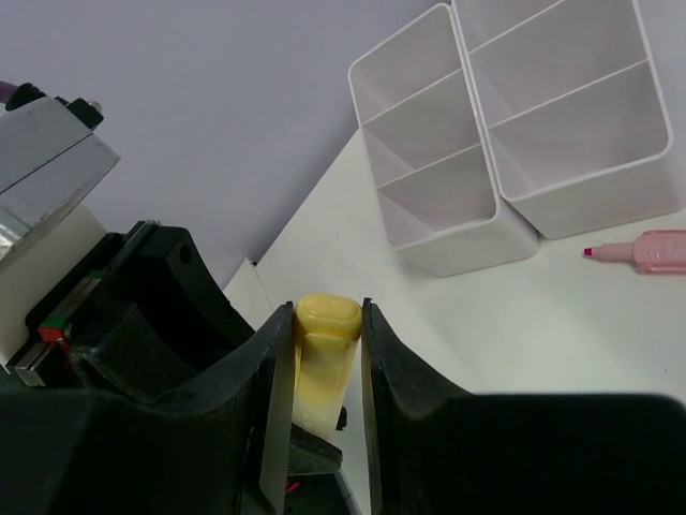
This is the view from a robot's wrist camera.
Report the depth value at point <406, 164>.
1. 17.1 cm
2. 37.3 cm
2.
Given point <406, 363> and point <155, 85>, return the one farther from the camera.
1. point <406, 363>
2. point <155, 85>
2.
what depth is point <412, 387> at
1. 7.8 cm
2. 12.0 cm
1.
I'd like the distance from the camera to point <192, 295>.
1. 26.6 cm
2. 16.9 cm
2.
